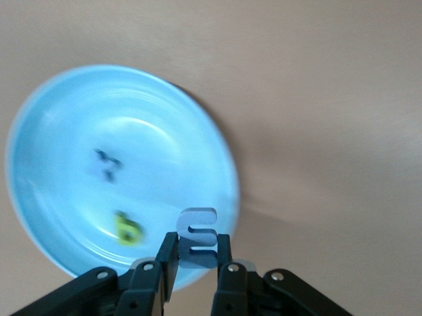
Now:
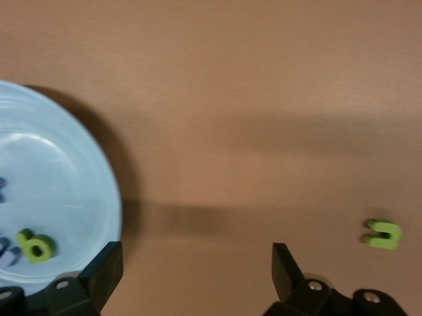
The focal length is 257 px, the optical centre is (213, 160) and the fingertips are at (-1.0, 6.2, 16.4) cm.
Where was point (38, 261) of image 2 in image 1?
[128, 246]
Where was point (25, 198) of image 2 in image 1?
[131, 185]
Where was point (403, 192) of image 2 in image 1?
out of view
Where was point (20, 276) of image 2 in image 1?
[112, 255]
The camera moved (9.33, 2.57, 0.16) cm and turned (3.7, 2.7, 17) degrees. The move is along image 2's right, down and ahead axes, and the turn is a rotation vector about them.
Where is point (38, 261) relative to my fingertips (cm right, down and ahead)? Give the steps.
Same point in image 1: (128, 246)
Lens distortion: small
With the camera's turn undone = (128, 246) rotated by (-3.7, -2.7, -17) degrees = (145, 290)
Disparity in x = 145 − 38 = 107 px
Pixels from centre = 145 − 213 = -68 px
Depth = (focal length × move right − pixels from centre × move ahead) / disparity = (257 × 9.33 − (-68) × 0.16) / 107 = (2397.81 − (-10.88)) / 107 = 2408.69 / 107 = 22.5 cm
Right of the camera ≈ -15.5 cm
Down from the camera ≈ 9.0 cm
Offset = (right, down, depth) − fingertips = (-15.5, 9.0, 22.5) − (-1.0, 6.2, 16.4) = (-14.5, 2.8, 6.1) cm
Between the fingers? no
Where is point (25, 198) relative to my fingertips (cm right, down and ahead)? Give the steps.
Same point in image 1: (131, 185)
Lens distortion: small
With the camera's turn undone = (131, 185) rotated by (-3.7, -2.7, -17) degrees = (130, 228)
Disparity in x = 130 − 25 = 105 px
Pixels from centre = 130 − 213 = -83 px
Depth = (focal length × move right − pixels from centre × move ahead) / disparity = (257 × 9.33 − (-83) × 0.16) / 105 = (2397.81 − (-13.28)) / 105 = 2411.09 / 105 = 23.0 cm
Right of the camera ≈ -17.1 cm
Down from the camera ≈ 3.4 cm
Offset = (right, down, depth) − fingertips = (-17.1, 3.4, 23.0) − (-1.0, 6.2, 16.4) = (-16.1, -2.8, 6.6) cm
Between the fingers? no
